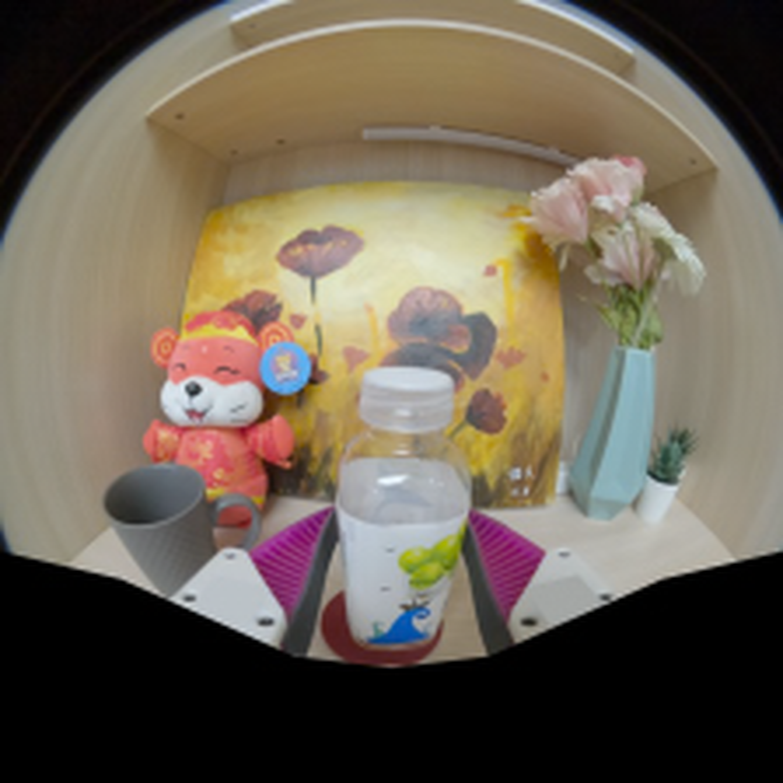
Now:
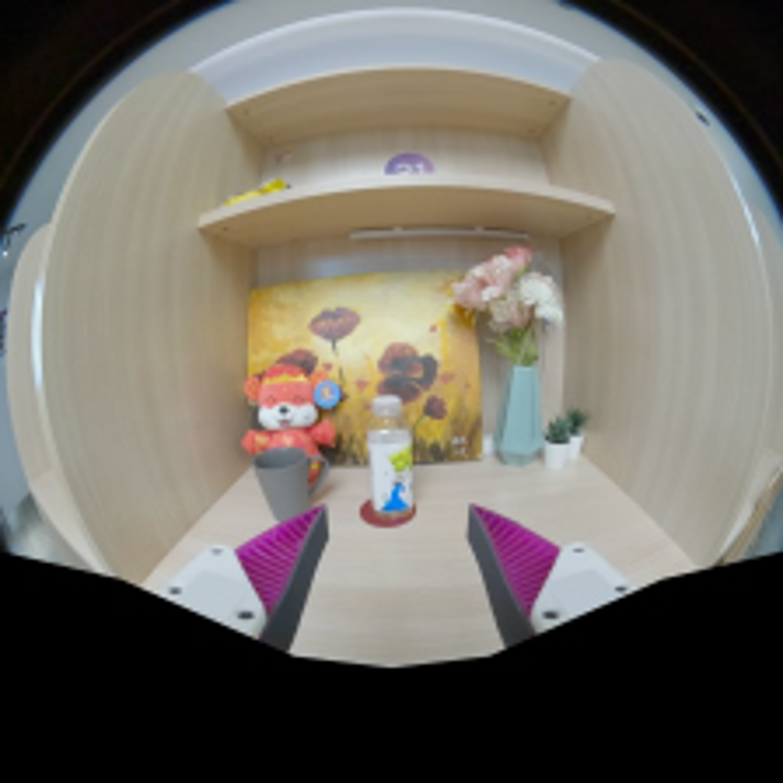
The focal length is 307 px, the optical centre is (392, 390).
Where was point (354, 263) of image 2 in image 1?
[364, 174]
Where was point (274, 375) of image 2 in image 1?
[196, 326]
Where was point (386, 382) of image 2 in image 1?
[400, 357]
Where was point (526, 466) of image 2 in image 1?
[615, 518]
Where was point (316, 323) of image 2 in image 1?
[289, 250]
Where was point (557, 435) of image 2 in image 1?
[669, 470]
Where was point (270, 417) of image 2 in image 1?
[174, 402]
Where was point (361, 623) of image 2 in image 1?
out of view
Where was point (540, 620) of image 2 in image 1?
on the gripper
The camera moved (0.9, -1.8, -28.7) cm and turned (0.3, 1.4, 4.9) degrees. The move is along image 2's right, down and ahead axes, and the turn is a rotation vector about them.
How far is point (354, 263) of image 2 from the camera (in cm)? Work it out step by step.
Same point in image 1: (364, 174)
Lens distortion: too large to triangulate
Depth ≈ 64.5 cm
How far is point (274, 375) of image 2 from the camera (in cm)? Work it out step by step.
Same point in image 1: (196, 326)
Lens distortion: too large to triangulate
Depth ≈ 54.3 cm
